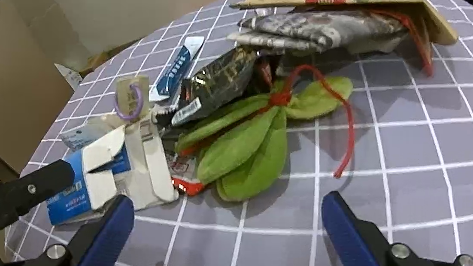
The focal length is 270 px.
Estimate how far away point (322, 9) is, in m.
0.166
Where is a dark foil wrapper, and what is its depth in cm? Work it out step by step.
Position in the image: (220, 79)
Edge pixels: (159, 122), (257, 58)
Size in pixels = √((257 − 159)² + (122 − 58)²) = 117 px
Physical size ≈ 7.3 cm
Distance = focal length × physical size ÷ size in pixels = 270 × 7.3 ÷ 117 = 16.8 cm
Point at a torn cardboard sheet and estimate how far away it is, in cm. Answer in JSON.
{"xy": [344, 0], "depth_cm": 14.9}
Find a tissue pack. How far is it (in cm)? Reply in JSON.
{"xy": [83, 182], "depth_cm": 15.8}
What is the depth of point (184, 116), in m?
0.160
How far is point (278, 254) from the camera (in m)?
0.117
